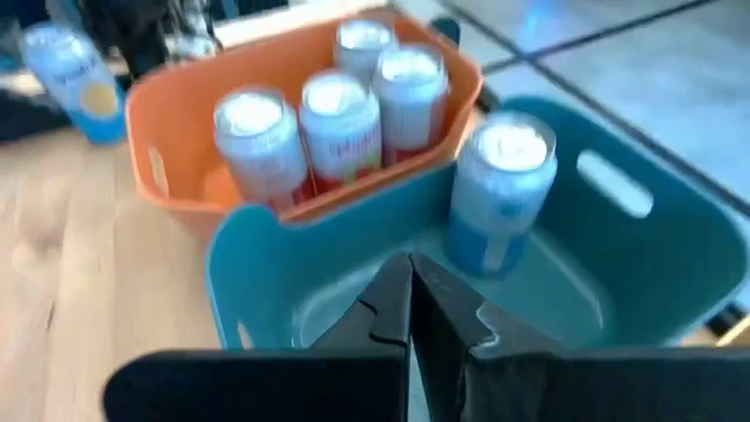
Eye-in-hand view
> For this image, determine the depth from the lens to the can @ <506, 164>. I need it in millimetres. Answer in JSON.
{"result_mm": 249}
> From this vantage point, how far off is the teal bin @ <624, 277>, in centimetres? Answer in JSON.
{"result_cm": 29.1}
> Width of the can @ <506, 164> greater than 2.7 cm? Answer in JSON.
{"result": true}
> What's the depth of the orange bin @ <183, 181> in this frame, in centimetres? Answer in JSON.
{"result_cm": 38.1}
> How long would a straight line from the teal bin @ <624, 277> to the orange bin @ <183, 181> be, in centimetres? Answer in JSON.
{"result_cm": 40.6}
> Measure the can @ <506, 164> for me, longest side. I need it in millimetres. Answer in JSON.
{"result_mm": 134}
